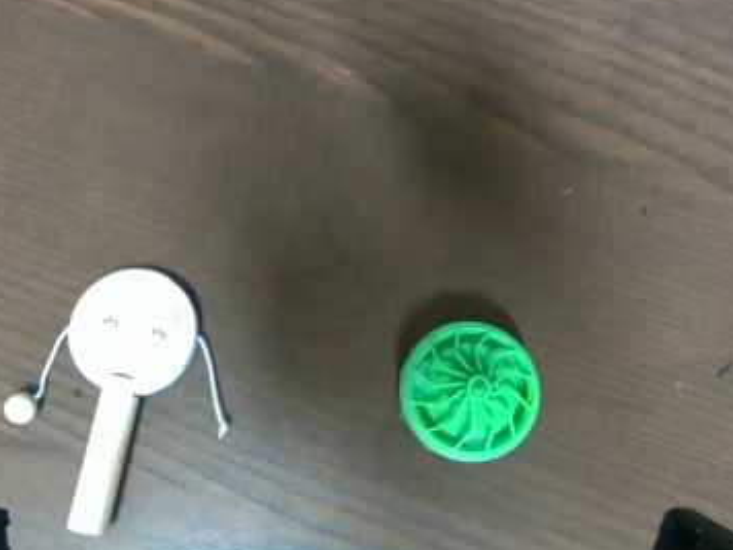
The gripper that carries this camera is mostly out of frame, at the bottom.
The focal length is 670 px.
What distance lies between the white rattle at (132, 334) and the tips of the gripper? 7.3 inches
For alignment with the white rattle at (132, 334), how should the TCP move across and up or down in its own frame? 2.9 inches left and 2.1 inches down
